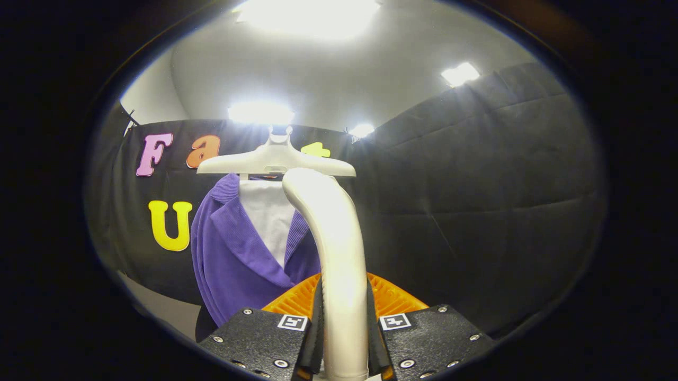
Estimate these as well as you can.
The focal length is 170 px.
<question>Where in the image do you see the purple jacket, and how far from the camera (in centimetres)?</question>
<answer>x=233, y=260, 25.6 cm</answer>
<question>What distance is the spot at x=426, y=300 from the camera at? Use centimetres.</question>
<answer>54.0 cm</answer>
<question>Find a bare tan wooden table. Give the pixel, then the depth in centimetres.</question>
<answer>bare tan wooden table not visible</answer>
